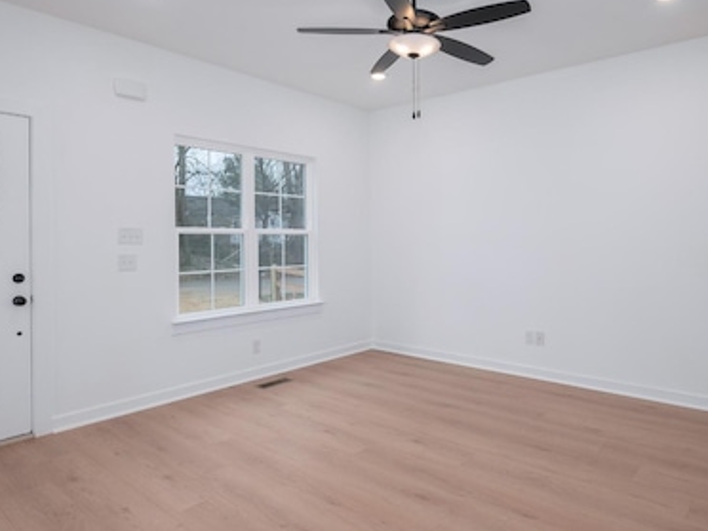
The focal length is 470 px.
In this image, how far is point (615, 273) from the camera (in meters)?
4.00

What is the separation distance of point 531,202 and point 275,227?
264 centimetres

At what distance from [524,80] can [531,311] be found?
2253 millimetres

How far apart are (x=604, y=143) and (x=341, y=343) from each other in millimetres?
3459

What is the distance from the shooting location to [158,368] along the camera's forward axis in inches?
160

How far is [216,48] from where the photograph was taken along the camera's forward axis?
157 inches

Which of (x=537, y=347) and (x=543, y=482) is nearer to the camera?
(x=543, y=482)

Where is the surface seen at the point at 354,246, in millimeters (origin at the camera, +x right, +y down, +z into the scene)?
(38, -241, 5729)

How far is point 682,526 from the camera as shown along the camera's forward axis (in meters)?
2.14

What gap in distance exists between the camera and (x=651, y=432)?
10.4ft

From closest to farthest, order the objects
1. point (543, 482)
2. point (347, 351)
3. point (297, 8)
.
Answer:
point (543, 482)
point (297, 8)
point (347, 351)

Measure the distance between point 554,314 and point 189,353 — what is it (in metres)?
3.35

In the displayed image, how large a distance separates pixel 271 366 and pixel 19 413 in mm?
2055

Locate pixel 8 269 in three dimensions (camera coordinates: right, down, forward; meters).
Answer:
(-2.30, 0.02, 3.34)

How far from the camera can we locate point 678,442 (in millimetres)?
3009

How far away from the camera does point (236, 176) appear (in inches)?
186

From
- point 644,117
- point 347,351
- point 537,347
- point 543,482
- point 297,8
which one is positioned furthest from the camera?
point 347,351

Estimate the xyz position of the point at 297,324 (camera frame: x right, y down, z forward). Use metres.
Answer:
(-0.58, 0.62, 5.14)

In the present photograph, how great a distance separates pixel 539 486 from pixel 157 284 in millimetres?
3226

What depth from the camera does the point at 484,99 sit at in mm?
4775

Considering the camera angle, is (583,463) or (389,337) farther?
(389,337)

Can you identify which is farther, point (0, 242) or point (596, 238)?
point (596, 238)

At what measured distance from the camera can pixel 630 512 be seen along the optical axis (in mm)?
2263
